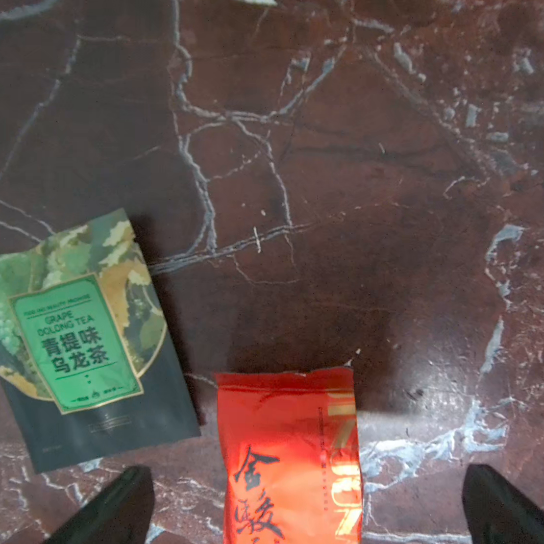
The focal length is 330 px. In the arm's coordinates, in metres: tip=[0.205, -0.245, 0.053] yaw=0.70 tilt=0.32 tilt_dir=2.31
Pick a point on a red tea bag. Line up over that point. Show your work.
Red tea bag: at (286, 417)
Where the gripper would land: (308, 423)
Offset right in the image: about -0.008 m
Offset up in the image: about 0.001 m
Image right, in the arm's axes = (cos(yaw), sin(yaw)) = (cos(0.70), sin(0.70)) = (0.765, 0.644)
Image up, in the arm's axes = (-sin(yaw), cos(yaw)) = (-0.644, 0.765)
Move = offset right * image right + offset up * image up = -0.008 * (0.765, 0.644) + 0.001 * (-0.644, 0.765) = (-0.007, -0.004) m
Goal = tip + move = (0.205, -0.245) + (-0.007, -0.004) = (0.198, -0.249) m
Length of the move = sqrt((-0.007)^2 + (-0.004)^2) = 0.008 m
Lined up already (within 0.02 m)? 0.008 < 0.02, so yes
